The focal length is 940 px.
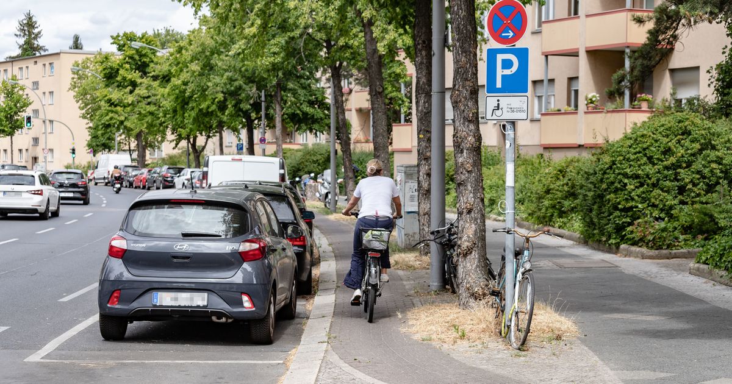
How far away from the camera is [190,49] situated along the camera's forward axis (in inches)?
1857

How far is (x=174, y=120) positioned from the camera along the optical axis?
58031mm

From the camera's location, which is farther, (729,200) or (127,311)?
(729,200)

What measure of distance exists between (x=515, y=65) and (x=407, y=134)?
3463cm

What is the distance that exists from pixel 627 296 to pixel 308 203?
94.3ft

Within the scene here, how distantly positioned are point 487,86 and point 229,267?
9.64ft

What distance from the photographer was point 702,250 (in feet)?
44.7

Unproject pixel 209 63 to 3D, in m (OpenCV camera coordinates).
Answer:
(-7.86, -6.45, 47.06)

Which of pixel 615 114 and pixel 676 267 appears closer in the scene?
pixel 676 267

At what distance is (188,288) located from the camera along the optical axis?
28.5ft

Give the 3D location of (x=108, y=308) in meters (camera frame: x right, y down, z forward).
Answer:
(-2.41, 1.09, 8.78)

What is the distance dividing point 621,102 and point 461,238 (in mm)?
21931

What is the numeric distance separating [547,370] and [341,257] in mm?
10095

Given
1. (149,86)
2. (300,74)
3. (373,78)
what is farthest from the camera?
(149,86)

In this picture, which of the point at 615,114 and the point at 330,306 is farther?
the point at 615,114

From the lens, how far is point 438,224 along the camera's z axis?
39.6ft

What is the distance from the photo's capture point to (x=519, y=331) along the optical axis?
7996 millimetres

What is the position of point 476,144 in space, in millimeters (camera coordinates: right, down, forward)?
(1136, -488, 9672)

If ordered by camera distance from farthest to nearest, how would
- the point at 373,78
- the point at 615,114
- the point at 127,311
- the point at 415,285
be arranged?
the point at 615,114, the point at 373,78, the point at 415,285, the point at 127,311

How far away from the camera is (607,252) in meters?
17.2

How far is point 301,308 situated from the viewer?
11617 millimetres

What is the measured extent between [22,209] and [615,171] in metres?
19.8

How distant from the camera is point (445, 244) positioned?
451 inches
